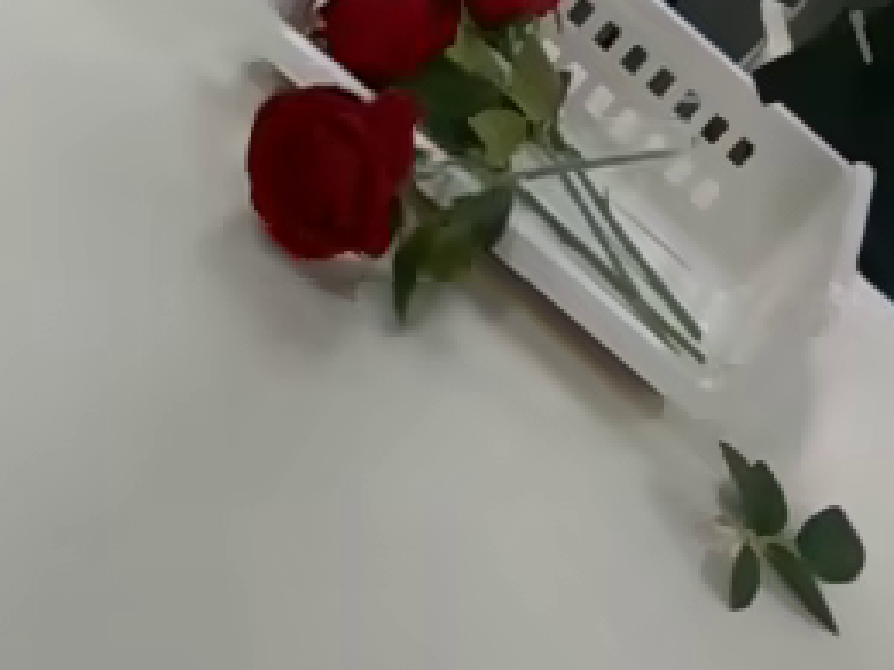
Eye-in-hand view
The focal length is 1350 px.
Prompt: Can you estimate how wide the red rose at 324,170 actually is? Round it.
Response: 7 cm

